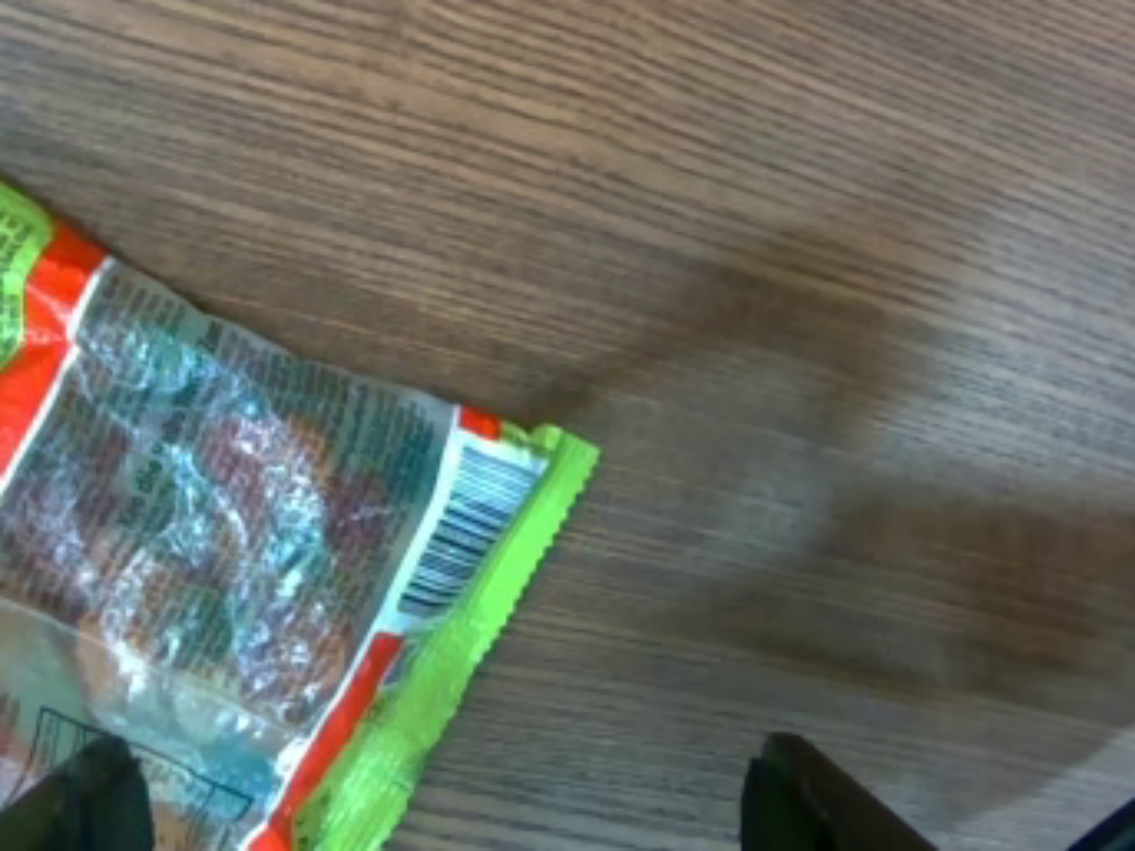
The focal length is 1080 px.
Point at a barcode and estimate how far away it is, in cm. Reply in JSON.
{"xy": [491, 485], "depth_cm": 19.2}
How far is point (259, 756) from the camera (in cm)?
18.3
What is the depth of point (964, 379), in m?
0.237
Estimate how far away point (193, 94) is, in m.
0.188
